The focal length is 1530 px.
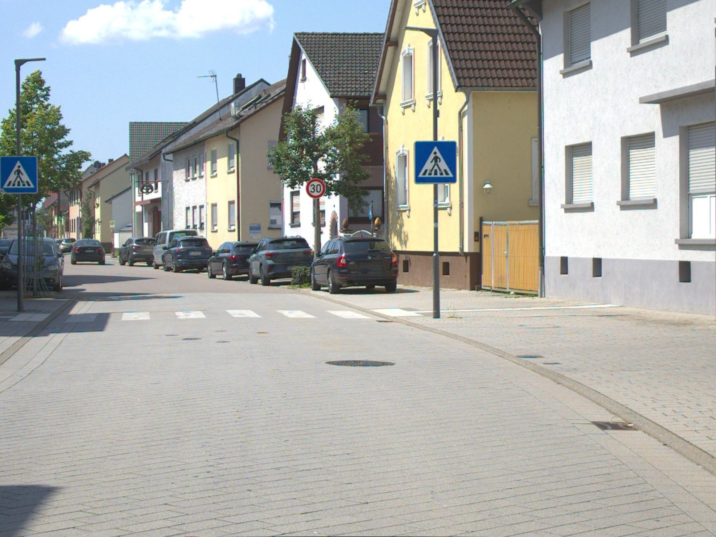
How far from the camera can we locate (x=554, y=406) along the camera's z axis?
43.9 feet

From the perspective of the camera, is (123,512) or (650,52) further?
(650,52)

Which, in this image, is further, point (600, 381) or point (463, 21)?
point (463, 21)

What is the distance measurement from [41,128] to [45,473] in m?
29.5

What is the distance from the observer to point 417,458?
10.2m

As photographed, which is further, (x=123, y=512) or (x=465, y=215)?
(x=465, y=215)

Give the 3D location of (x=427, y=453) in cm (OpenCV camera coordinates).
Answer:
(47, 125, 1044)

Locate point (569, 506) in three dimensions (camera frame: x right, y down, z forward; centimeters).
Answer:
(117, 131, 848)

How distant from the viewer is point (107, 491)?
891cm

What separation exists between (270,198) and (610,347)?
51.8 m

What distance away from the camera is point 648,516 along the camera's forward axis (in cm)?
824

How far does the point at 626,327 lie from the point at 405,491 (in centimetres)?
1433

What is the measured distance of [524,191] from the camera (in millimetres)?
39265

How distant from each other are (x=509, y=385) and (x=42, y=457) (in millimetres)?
5984

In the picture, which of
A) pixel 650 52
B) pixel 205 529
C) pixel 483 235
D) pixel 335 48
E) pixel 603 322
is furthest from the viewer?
pixel 335 48

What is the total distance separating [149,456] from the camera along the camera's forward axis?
10.3 m

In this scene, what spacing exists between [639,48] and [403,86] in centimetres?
1707

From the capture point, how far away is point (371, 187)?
179 feet

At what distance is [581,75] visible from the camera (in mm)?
32794

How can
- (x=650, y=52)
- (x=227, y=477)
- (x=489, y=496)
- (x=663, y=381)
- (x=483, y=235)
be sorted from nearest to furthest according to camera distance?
(x=489, y=496) < (x=227, y=477) < (x=663, y=381) < (x=650, y=52) < (x=483, y=235)

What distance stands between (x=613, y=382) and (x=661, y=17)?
14990mm

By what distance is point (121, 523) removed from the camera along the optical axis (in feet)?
25.9

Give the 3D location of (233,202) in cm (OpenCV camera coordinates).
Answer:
(-618, -322, 7600)
